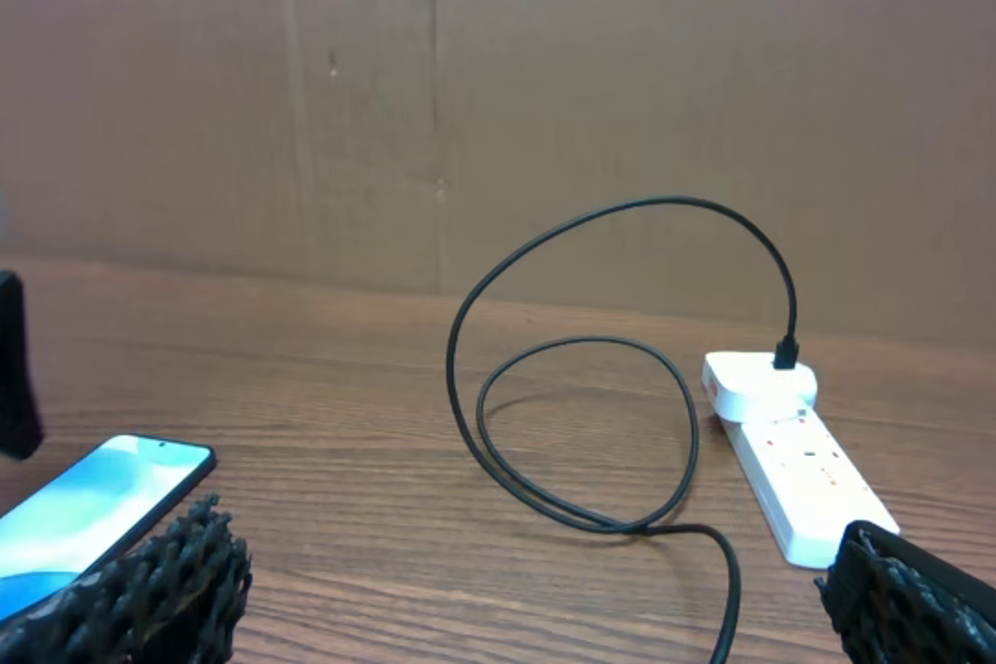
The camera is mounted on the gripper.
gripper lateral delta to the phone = Left: 9.9 inches.
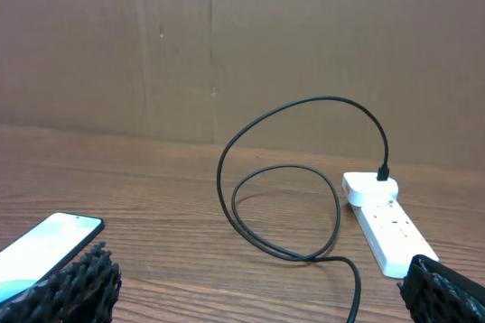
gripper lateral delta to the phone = Left: 9.9 inches.
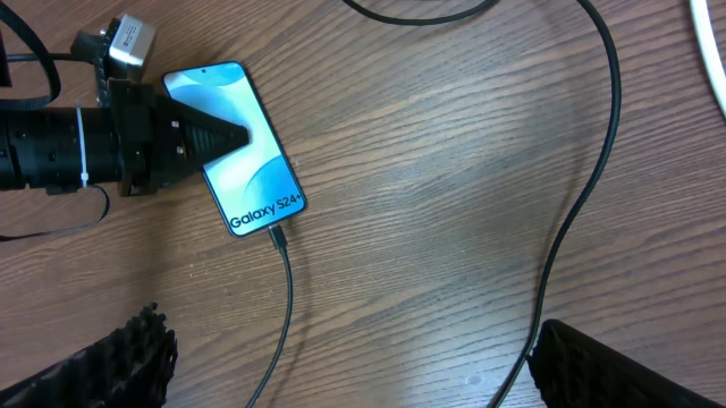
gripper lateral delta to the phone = Left: 4.0 inches.
